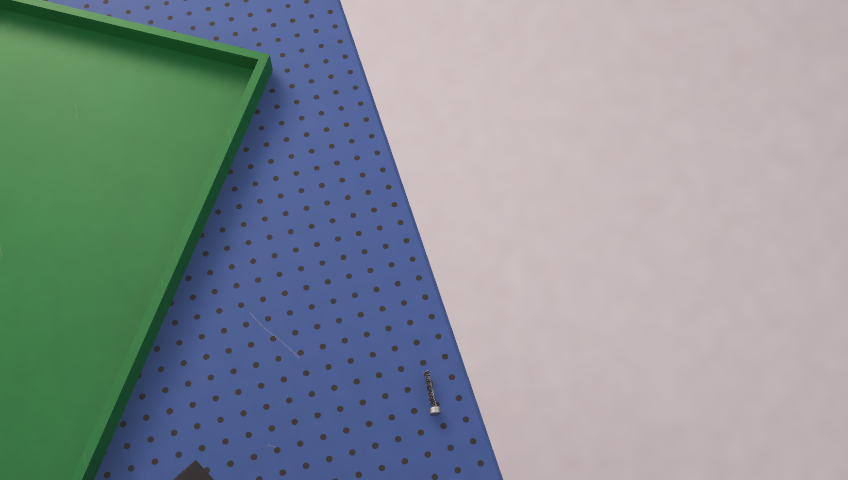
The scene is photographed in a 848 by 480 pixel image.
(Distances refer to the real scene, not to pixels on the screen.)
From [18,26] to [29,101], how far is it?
2.17 inches

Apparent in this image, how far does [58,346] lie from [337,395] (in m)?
0.142

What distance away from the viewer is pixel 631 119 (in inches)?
61.32

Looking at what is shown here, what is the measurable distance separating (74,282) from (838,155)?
1209 mm

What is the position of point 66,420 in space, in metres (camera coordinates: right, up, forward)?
(-0.173, -0.087, 0.547)

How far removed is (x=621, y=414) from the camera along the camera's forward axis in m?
1.358

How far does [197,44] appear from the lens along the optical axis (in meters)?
0.640

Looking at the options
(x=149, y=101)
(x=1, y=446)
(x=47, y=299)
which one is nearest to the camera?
(x=1, y=446)

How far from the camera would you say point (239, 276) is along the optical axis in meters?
0.587

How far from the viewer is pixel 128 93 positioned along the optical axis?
0.638 meters

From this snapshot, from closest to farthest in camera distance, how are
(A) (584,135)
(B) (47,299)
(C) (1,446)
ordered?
(C) (1,446)
(B) (47,299)
(A) (584,135)

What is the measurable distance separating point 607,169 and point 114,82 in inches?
38.34

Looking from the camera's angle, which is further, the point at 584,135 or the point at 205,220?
the point at 584,135

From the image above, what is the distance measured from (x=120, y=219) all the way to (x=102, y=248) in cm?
1.9

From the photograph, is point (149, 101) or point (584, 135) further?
point (584, 135)

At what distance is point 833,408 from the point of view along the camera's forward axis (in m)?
1.361

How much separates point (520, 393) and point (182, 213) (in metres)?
0.831

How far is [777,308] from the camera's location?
1423 millimetres

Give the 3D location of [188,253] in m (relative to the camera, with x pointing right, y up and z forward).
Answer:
(-0.122, -0.007, 0.587)

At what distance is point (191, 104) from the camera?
634 millimetres

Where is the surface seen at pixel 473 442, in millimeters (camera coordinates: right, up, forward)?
(24, -97, 545)

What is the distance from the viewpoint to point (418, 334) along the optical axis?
57.2cm
